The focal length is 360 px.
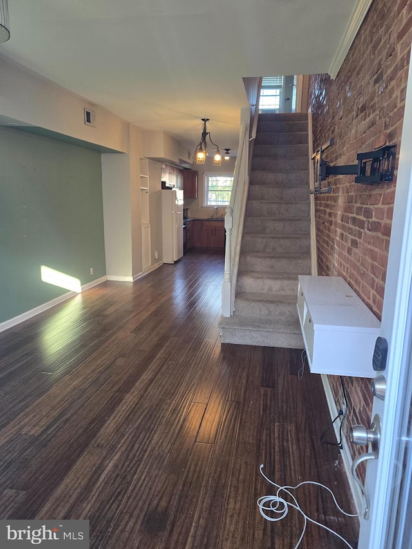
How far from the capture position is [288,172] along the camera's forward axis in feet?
16.7

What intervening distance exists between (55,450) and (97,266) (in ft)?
13.6

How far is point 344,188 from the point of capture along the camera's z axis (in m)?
2.53

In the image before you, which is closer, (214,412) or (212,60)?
(214,412)

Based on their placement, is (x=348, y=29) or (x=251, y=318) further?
(x=251, y=318)

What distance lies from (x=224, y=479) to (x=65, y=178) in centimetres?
433

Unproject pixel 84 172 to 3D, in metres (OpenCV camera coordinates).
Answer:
(-1.83, -1.54, 5.37)

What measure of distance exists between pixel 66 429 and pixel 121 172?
449 centimetres

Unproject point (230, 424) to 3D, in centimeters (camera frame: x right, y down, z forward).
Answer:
(16, 99, 235)

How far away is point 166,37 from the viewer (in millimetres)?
2652

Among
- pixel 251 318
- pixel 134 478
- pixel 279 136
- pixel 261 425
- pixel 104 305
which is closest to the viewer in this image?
pixel 134 478

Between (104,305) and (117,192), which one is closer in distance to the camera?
(104,305)

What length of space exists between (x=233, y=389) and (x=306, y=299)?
1.16 meters

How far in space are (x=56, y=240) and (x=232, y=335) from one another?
2.75 meters

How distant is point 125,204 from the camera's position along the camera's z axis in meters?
5.93

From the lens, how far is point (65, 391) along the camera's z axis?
2703 millimetres

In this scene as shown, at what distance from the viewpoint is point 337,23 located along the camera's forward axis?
8.11ft

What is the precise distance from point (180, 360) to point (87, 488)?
151cm

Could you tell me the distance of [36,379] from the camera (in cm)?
287

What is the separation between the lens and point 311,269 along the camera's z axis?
160 inches

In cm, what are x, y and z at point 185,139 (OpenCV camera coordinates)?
(-41, -267, 704)

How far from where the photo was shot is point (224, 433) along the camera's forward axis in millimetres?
2264

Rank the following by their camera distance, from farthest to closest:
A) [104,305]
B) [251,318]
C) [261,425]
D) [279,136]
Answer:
[279,136]
[104,305]
[251,318]
[261,425]
